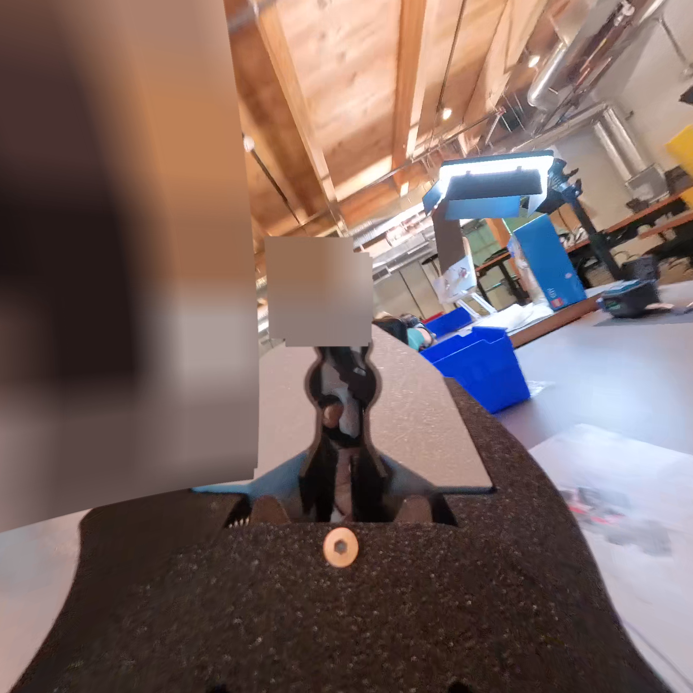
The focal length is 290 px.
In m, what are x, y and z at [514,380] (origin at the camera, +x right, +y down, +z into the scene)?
(0.232, 0.048, 0.401)

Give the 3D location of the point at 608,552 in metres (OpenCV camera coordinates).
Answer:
(0.148, 0.116, 0.164)

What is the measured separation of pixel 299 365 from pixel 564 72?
6.116m

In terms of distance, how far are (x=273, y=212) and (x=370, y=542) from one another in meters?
5.118

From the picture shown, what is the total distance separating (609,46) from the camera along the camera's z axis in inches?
139.93

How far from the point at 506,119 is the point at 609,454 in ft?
20.673

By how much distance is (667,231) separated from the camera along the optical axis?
2.318 meters

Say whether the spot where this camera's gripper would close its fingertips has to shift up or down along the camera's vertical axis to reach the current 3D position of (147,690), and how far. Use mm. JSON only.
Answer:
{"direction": "down", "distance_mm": 51}

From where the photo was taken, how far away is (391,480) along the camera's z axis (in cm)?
6.9

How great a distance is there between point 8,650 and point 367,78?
14.223 ft

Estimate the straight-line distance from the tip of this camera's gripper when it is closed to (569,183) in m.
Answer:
0.990

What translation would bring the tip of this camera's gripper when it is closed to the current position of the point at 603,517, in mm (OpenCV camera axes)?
(166, 117, 41)

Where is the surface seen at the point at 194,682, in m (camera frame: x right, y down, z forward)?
(-0.019, 0.043, 0.037)

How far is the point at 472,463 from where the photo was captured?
0.226 ft

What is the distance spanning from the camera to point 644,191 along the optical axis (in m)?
2.950

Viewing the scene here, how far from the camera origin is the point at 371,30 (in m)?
2.711

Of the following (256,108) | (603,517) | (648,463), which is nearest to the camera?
(603,517)

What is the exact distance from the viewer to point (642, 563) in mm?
151

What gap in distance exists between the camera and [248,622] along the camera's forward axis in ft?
0.137

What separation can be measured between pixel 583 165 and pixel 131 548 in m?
6.855

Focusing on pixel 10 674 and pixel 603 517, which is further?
pixel 603 517

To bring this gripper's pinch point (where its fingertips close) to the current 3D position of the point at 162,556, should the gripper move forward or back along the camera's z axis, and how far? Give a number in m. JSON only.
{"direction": "back", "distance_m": 0.093}

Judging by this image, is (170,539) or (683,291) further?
(683,291)

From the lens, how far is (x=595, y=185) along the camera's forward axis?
4.719 metres

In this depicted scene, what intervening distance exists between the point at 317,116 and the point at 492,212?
3.302 m

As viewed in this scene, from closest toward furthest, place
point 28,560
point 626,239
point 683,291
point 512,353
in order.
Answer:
point 28,560 < point 512,353 < point 683,291 < point 626,239
